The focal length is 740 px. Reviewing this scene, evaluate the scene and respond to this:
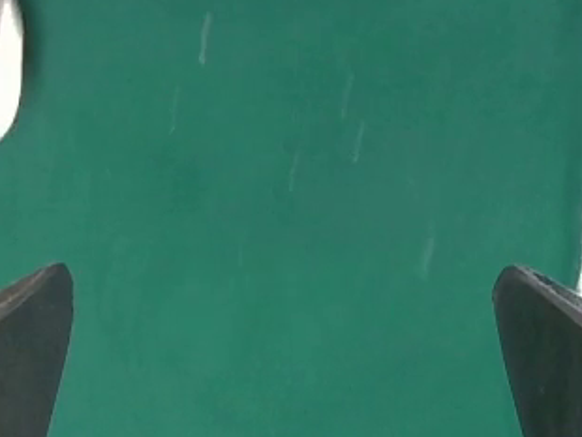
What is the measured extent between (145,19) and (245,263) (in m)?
0.10

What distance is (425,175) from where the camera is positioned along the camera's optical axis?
0.886 feet

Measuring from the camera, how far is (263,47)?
246 millimetres

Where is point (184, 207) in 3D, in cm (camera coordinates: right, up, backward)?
(-4.0, 0.4, -27.6)

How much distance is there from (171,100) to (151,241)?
58mm

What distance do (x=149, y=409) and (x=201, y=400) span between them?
24mm

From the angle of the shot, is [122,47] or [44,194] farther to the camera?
[44,194]

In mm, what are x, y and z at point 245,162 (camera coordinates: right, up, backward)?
(-17, 20, -267)

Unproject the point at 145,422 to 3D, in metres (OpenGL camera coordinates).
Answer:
(-0.065, -0.090, -0.329)

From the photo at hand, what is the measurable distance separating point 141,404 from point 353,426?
94mm

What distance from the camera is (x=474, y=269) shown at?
29.1cm

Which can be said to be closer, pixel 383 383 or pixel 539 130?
pixel 539 130

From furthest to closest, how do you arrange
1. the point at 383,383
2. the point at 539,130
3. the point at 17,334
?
the point at 383,383 → the point at 539,130 → the point at 17,334

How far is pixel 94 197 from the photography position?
0.898 feet

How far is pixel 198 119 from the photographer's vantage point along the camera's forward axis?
0.848 feet

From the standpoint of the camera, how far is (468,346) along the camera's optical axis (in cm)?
30.9

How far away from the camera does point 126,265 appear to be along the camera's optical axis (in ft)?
0.95

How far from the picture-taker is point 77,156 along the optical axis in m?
0.27

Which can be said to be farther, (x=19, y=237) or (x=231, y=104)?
(x=19, y=237)

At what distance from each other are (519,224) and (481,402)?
90 mm

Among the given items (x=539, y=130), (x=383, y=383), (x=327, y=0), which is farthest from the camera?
(x=383, y=383)

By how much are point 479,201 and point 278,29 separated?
9.9cm

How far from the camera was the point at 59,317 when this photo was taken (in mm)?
142
